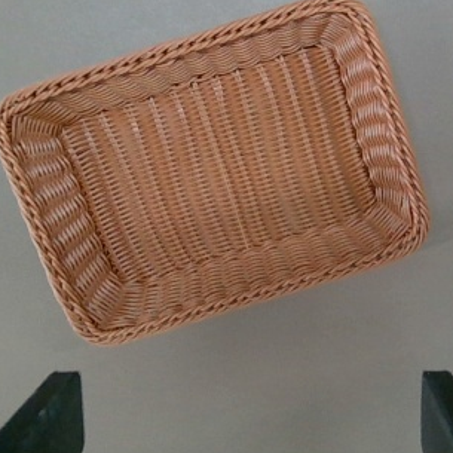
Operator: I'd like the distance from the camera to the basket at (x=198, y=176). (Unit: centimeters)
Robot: Approximately 56.1 centimeters.
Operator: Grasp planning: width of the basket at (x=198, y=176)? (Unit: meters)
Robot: Approximately 0.239 meters.
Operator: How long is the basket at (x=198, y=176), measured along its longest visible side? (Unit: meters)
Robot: Approximately 0.335 meters.
